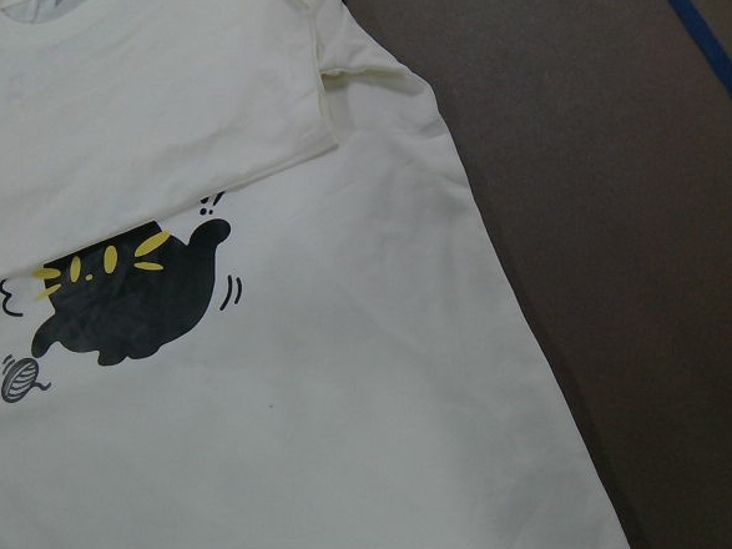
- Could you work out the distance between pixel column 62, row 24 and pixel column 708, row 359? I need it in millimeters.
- 528 mm.
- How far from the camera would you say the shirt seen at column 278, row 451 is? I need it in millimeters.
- 315 mm.
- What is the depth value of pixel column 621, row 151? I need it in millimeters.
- 300 mm.
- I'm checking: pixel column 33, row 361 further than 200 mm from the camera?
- Yes.
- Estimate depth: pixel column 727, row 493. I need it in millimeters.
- 245 mm.
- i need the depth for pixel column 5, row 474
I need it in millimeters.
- 370 mm.
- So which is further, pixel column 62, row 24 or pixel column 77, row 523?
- Pixel column 62, row 24.
